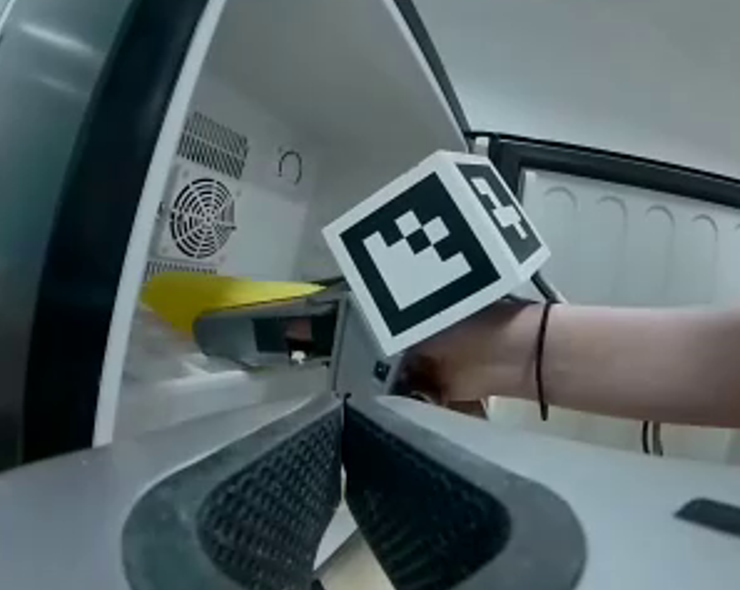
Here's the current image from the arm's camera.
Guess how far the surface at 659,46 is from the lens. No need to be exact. 218 cm
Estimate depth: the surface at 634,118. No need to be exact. 230 cm
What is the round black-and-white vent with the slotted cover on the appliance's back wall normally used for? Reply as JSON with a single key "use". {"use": "letting air flow through to circulate it"}
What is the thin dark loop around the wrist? A hair tie or thin bracelet
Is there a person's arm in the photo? Yes, a person's bare forearm is in view on the right.
